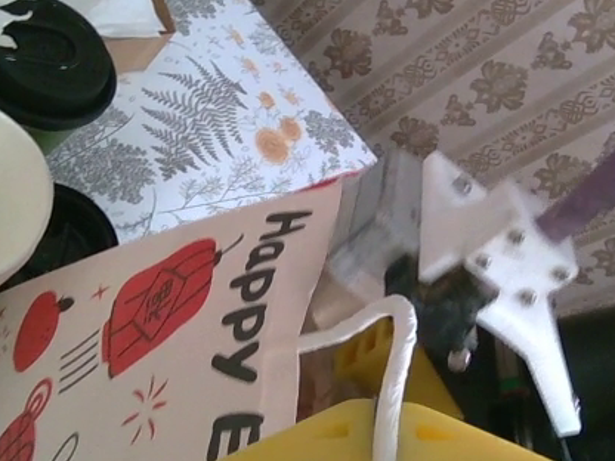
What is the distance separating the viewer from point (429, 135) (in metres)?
0.75

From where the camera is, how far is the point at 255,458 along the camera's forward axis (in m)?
0.07

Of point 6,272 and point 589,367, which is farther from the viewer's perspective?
point 6,272

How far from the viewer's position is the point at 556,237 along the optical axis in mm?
111

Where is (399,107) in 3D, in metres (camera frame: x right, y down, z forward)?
(0.122, -0.161, 0.742)

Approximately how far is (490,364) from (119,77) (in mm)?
447

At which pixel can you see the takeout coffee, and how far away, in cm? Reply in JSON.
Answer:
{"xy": [42, 64], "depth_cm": 33.5}

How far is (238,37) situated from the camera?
2.096ft

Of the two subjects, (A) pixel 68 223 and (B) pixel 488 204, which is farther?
(A) pixel 68 223

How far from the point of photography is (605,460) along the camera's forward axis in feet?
0.50

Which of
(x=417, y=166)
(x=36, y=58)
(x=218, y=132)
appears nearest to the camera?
(x=417, y=166)

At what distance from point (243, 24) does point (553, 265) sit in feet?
1.98

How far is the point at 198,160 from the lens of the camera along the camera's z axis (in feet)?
1.77

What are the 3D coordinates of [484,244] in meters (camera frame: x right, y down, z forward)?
(0.036, 0.003, 0.114)

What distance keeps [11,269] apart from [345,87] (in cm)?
58.0

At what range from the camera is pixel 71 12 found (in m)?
0.36

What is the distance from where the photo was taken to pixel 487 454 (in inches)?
2.80

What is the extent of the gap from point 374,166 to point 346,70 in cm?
62.2

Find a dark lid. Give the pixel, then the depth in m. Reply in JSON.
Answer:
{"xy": [92, 235], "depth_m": 0.415}
